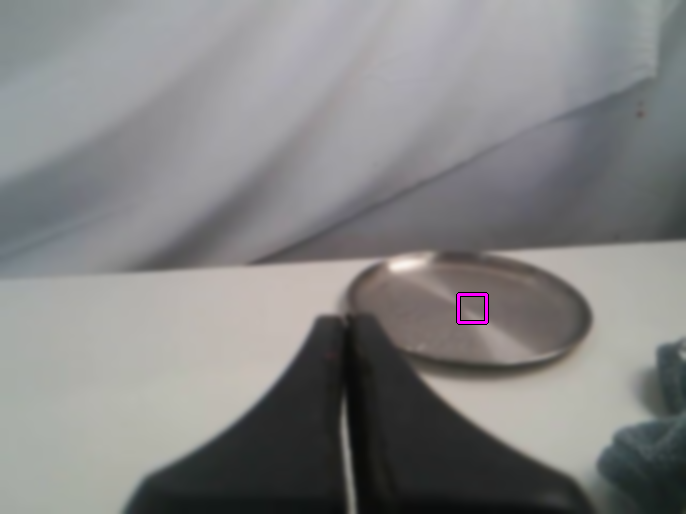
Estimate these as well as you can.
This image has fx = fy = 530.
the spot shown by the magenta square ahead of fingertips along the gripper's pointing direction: 0.292 meters
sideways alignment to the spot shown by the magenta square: Right: 0.108 meters
